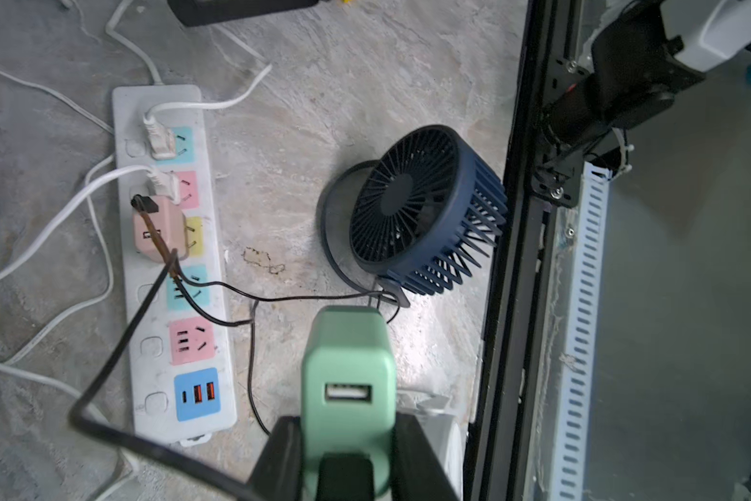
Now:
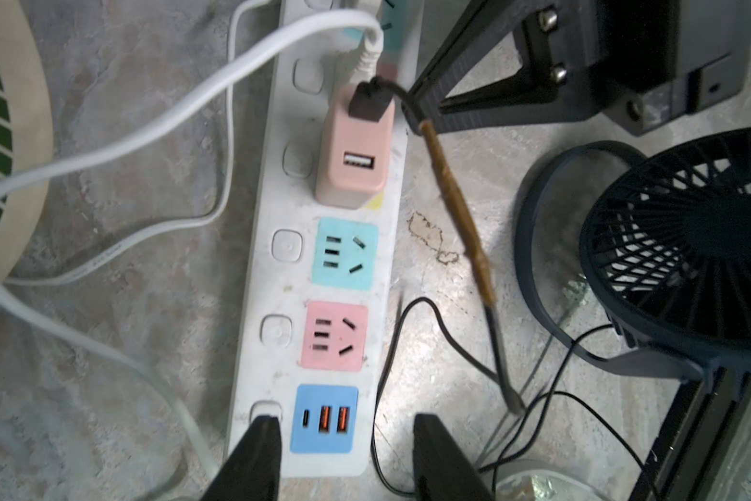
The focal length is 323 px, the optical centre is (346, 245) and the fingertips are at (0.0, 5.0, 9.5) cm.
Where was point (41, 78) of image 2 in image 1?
out of view
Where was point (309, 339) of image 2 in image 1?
[175, 346]
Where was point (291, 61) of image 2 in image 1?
[127, 189]
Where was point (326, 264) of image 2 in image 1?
[176, 297]
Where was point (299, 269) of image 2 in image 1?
[158, 305]
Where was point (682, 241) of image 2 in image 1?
[380, 211]
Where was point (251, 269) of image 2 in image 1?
[127, 314]
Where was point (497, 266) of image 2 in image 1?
[314, 263]
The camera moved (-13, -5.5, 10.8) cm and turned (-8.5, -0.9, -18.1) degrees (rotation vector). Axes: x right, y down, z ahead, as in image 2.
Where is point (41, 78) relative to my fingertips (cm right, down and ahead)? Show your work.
Match in image 1: out of view, so can't triangulate
Depth ≈ 12.4 cm
Right of the camera ≈ -11.7 cm
Down from the camera ≈ -6.0 cm
From the fingertips = (right, down, depth) − fingertips = (-11.7, -6.0, 12.4) − (0.0, 5.0, 9.5) = (-11.7, -11.0, 2.9) cm
If I closed now, would that point be between the fingertips? no
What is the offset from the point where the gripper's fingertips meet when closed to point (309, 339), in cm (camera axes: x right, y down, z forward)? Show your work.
Match in image 1: (175, 346)
Lens distortion: small
Corrected for the turn = (175, 346) rotated by (8.5, 0.9, 18.1) degrees = (170, 241)
Shift in x = 170 − 309 = -139 px
Pixels from centre = 170 − 346 = -176 px
Depth = (focal length × move right − pixels from centre × move ahead) / shift = (323 × (-13) − (-176) × 10.8) / (-139) = (-4199 − (-1900.8)) / (-139) = -2298.2 / (-139) = 16.5 cm
Right of the camera ≈ -1.9 cm
Down from the camera ≈ 4.5 cm
From the fingertips = (right, down, depth) − fingertips = (-1.9, 4.5, 16.5) − (0.0, 5.0, 9.5) = (-1.9, -0.5, 7.0) cm
If I closed now, would that point be between the fingertips? no
